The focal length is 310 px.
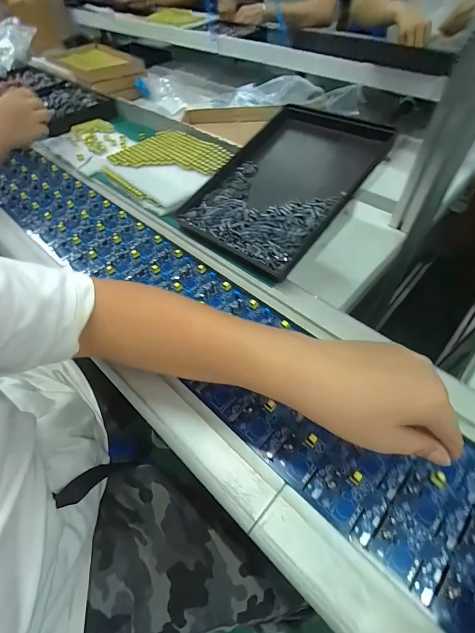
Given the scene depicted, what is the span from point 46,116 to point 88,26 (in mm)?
1138

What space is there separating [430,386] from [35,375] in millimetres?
511

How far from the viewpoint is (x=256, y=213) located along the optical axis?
0.449m

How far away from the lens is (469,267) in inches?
44.81

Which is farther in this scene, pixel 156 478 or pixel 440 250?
pixel 440 250

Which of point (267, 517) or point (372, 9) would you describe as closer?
point (267, 517)

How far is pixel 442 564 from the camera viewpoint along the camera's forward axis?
0.778 ft

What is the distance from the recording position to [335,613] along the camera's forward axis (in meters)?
0.216

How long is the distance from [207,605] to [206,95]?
1.319 m

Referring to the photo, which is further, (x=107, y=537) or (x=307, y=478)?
(x=107, y=537)

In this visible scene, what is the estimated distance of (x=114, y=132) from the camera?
65.0 cm

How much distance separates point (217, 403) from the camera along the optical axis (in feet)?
1.061

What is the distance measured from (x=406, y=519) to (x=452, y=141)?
1.815 feet

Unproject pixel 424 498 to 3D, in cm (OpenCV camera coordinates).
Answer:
(15.7, 15.2, 26.0)

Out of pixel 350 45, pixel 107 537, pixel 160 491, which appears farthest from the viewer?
pixel 350 45

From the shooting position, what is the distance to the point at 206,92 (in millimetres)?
1079

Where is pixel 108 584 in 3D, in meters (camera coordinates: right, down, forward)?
(-0.142, 0.297, 0.343)

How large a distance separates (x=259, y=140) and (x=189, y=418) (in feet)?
1.502

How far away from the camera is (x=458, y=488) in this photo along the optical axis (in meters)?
0.265

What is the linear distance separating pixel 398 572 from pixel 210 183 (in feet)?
1.623

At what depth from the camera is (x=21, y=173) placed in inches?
24.30

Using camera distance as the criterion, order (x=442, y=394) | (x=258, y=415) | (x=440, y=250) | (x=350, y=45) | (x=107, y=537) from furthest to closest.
(x=440, y=250), (x=350, y=45), (x=107, y=537), (x=258, y=415), (x=442, y=394)

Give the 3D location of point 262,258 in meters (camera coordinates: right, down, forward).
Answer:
(0.031, -0.074, 0.393)
